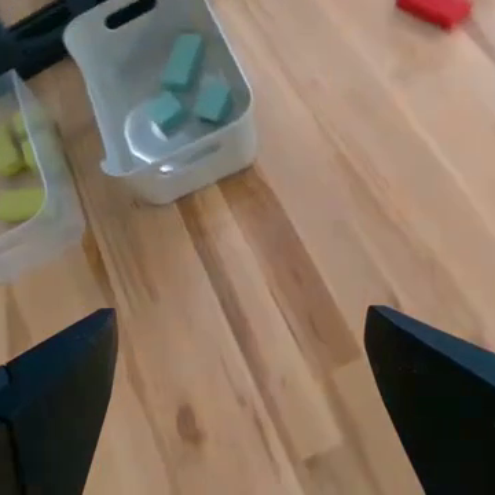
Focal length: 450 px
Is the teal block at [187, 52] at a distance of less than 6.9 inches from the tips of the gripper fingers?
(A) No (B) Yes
A
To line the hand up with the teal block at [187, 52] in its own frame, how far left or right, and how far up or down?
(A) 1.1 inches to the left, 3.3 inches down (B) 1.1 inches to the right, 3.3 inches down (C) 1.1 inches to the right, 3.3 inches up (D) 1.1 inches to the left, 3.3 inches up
D
